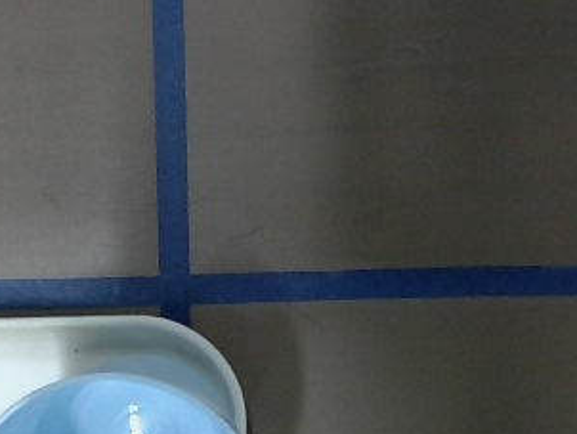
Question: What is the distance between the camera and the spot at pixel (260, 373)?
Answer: Looks like 28.0 centimeters.

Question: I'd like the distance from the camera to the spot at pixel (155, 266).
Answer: I'd say 27.7 centimeters.

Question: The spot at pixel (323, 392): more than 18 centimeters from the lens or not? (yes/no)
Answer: Yes.

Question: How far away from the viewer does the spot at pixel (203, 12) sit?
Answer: 27.6 centimeters, roughly.

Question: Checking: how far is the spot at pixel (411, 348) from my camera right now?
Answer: 28.3 centimeters from the camera.

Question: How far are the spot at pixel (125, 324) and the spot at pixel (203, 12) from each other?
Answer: Just about 9.9 centimeters.

